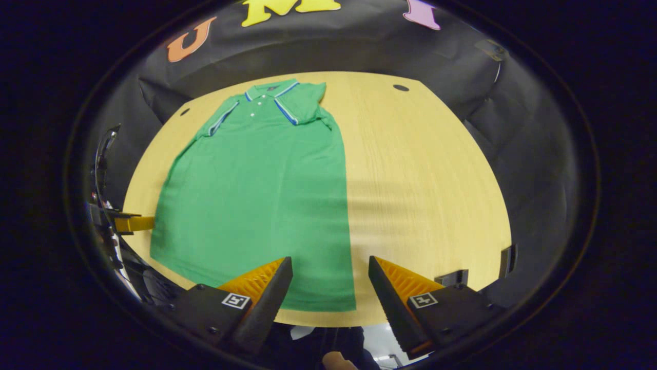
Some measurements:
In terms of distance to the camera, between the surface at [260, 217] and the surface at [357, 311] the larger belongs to the surface at [260, 217].
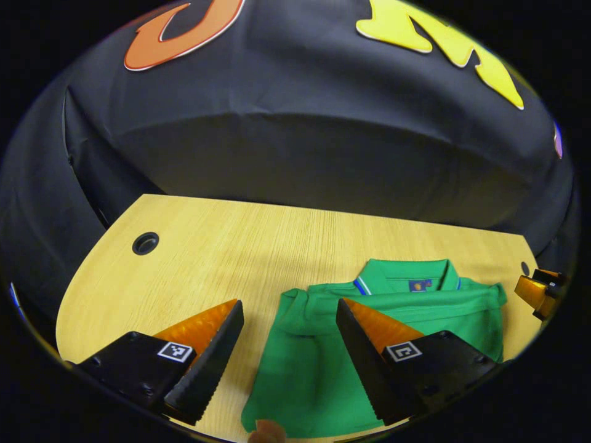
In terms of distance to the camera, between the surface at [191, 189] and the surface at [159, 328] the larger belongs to the surface at [191, 189].
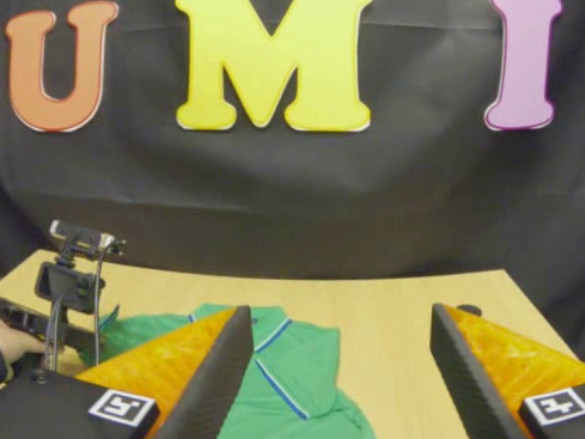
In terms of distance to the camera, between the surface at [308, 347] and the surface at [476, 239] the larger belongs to the surface at [476, 239].
